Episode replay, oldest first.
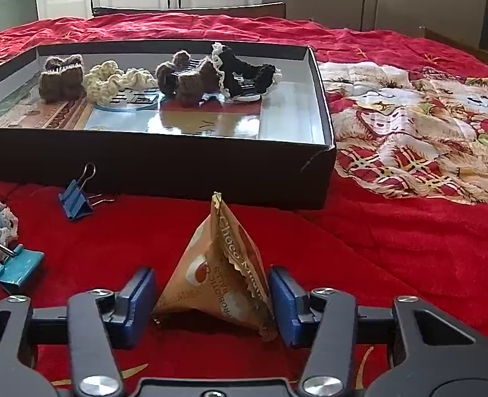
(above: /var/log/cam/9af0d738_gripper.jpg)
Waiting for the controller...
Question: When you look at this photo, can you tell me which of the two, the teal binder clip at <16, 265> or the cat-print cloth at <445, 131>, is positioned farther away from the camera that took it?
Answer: That would be the cat-print cloth.

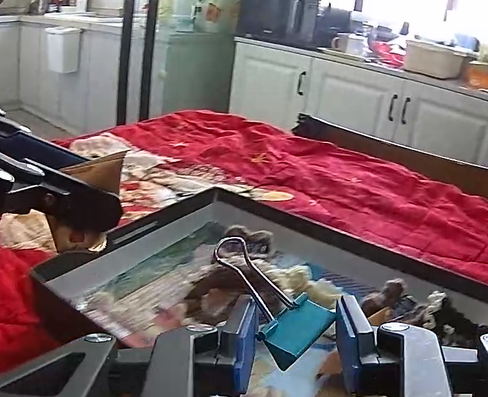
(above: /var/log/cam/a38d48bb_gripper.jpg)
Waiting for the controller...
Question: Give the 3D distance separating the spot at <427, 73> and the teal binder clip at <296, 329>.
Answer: Just about 191.2 cm.

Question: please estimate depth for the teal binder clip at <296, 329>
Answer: Roughly 13.2 cm from the viewpoint.

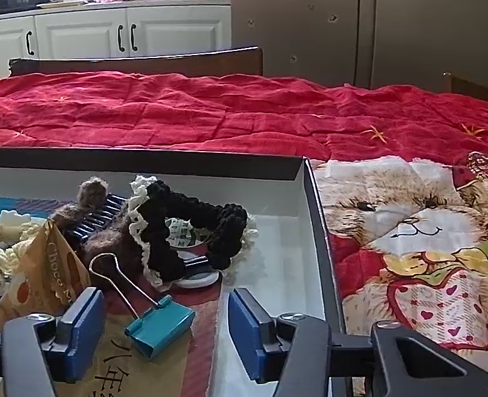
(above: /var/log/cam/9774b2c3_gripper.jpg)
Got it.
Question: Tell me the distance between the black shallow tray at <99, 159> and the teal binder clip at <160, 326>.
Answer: Close to 13.5 cm.

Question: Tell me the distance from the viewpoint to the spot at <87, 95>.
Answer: 47.4 cm or so.

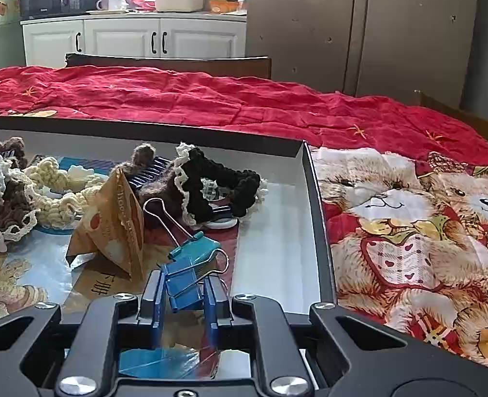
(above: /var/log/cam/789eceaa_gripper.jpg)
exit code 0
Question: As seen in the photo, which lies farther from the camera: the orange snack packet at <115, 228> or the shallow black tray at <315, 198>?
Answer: The shallow black tray.

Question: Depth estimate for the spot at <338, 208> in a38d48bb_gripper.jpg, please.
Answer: It's 53.2 cm away.

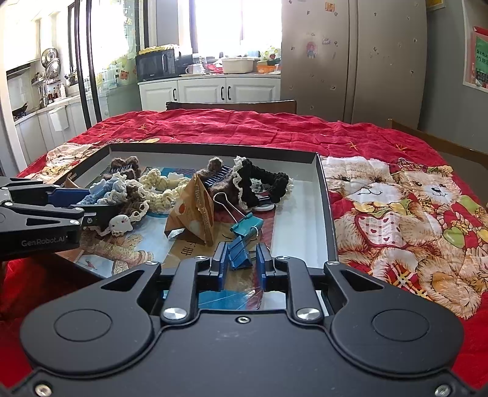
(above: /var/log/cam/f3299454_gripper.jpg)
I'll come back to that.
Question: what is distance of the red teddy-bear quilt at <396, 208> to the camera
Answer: It's about 22.4 cm away.

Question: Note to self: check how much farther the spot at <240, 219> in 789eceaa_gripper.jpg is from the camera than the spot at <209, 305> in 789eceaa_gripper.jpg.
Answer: The spot at <240, 219> in 789eceaa_gripper.jpg is farther by 13.5 cm.

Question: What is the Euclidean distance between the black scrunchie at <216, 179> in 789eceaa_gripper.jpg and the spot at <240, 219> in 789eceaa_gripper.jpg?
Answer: The distance is about 3.1 cm.

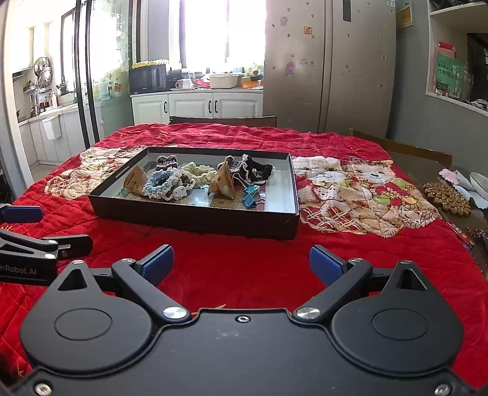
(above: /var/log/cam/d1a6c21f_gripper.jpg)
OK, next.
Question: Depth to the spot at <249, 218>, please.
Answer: 27.8 cm from the camera.

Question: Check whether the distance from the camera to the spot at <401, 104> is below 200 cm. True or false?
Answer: True

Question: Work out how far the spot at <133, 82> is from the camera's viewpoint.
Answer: 192.6 cm, roughly.

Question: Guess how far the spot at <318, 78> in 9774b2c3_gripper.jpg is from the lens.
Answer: Approximately 132.5 cm.

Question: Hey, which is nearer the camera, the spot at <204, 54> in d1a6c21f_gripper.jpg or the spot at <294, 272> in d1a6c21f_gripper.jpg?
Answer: The spot at <294, 272> in d1a6c21f_gripper.jpg is closest.

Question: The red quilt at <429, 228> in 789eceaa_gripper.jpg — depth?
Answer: It's roughly 26.3 cm from the lens.

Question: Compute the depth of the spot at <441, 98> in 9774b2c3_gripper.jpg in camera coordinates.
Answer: About 50.2 cm.

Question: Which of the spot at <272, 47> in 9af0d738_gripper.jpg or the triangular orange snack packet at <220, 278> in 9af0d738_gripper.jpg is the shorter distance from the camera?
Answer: The triangular orange snack packet at <220, 278> in 9af0d738_gripper.jpg is nearer.

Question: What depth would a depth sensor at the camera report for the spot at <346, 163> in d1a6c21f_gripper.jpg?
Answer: Roughly 50.3 cm.

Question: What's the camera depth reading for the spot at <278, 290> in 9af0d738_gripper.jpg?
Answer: I'd say 11.5 cm.

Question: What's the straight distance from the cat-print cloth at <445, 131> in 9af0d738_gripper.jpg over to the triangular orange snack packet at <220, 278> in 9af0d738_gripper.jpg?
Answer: Roughly 27.9 cm.

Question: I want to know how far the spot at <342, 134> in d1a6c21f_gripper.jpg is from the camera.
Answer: Somewhere near 143.0 cm.

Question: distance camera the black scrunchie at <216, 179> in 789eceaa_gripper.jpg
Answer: 24.1 cm.

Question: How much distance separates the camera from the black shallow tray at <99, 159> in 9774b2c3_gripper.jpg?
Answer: Close to 26.5 cm.

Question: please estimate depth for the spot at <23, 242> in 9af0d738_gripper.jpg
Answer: About 18.4 cm.

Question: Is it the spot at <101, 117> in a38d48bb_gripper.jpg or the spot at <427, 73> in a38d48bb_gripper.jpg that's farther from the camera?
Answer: The spot at <101, 117> in a38d48bb_gripper.jpg is deeper.

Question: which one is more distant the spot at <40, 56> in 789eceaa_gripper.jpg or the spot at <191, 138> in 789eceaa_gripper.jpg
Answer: My answer is the spot at <40, 56> in 789eceaa_gripper.jpg.

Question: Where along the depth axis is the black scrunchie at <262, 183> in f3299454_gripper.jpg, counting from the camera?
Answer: The camera is 23.8 cm from the black scrunchie at <262, 183> in f3299454_gripper.jpg.

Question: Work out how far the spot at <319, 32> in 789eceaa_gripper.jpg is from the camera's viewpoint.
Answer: Maybe 122.3 cm.

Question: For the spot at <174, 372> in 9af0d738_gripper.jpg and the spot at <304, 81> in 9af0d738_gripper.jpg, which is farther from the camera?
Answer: The spot at <304, 81> in 9af0d738_gripper.jpg.

